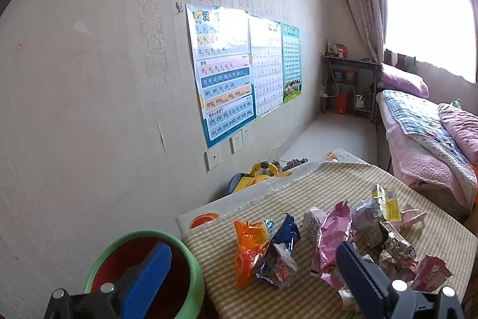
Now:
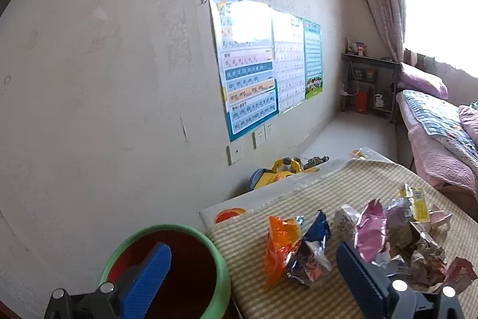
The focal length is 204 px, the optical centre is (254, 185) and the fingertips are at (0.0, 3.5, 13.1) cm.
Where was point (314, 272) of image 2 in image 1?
[282, 273]
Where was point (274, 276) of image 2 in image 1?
[242, 277]
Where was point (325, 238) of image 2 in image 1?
[294, 240]
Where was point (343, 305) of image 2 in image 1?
[312, 304]
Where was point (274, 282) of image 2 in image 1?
[244, 282]
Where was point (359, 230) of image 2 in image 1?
[324, 232]
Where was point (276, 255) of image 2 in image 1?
[242, 257]
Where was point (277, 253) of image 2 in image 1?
[243, 255]
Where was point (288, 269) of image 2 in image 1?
[257, 270]
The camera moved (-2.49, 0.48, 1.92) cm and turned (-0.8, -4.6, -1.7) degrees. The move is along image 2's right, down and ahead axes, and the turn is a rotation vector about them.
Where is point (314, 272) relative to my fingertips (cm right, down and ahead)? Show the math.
Same point in image 1: (282, 273)
Lens distortion: too large to triangulate
Depth: about 26.3 cm
Right of the camera: about 8.6 cm
Down from the camera: about 12.3 cm
From the fingertips = (right, down, depth) - fingertips = (8.6, 12.3, 26.3) - (0.0, 3.5, 13.1) = (8.6, 8.8, 13.2) cm
Between the fingers? no
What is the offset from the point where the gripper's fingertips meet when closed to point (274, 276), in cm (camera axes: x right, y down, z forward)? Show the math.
Same point in image 1: (242, 277)
Lens distortion: too large to triangulate
Depth: about 25.4 cm
Right of the camera: about 2.7 cm
Down from the camera: about 12.1 cm
From the fingertips = (right, down, depth) - fingertips = (2.7, 12.1, 25.4) - (0.0, 3.5, 13.1) = (2.7, 8.6, 12.3) cm
Between the fingers? no
